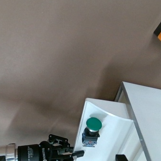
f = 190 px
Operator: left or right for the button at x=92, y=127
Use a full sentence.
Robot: To bring the tool in line with the button at x=92, y=127, nudge it right.
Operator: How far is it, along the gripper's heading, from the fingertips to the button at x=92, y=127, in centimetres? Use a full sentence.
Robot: The forward offset of the button at x=92, y=127 from the gripper's fingertips along the approach axis is 27.1cm.
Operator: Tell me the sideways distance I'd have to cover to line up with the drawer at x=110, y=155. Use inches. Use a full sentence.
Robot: Lining my fingers up with the drawer at x=110, y=155 takes a sideways move of 4.9in right.
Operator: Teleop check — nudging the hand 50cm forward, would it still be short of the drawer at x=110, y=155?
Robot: nope
